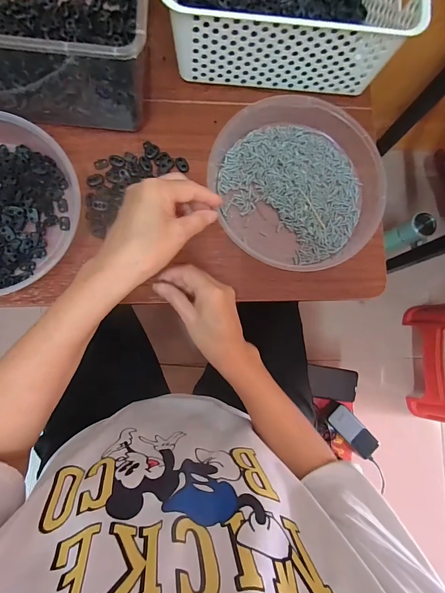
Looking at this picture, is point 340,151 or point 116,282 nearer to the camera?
point 116,282

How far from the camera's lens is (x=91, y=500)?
0.773 ft

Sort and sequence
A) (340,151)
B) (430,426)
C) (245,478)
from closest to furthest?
(245,478)
(340,151)
(430,426)

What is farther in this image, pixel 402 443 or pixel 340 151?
pixel 402 443

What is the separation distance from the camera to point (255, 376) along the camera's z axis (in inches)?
14.38

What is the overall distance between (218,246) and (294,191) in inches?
5.25

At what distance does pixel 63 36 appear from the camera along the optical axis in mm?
443

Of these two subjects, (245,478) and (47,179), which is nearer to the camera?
(245,478)

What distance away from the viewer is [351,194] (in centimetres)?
46.8

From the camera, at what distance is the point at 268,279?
43.2 cm

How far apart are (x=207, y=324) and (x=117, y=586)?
0.222 m

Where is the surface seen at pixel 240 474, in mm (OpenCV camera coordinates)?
(16, 159, 276)

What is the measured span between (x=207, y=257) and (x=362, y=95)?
13.45 inches

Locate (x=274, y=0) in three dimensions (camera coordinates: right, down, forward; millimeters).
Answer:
(70, -398, 456)

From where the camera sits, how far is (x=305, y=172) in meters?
0.461

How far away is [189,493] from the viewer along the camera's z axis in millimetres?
249

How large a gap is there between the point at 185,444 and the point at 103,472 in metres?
0.087

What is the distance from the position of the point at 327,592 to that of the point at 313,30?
0.534 metres

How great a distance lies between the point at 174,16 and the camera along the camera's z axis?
1.246ft

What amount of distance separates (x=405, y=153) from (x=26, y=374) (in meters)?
1.290

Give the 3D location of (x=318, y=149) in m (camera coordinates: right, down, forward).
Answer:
(0.138, -0.208, 0.472)

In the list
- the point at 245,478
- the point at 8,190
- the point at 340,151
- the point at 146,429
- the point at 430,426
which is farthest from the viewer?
the point at 430,426

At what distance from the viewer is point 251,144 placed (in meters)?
0.462
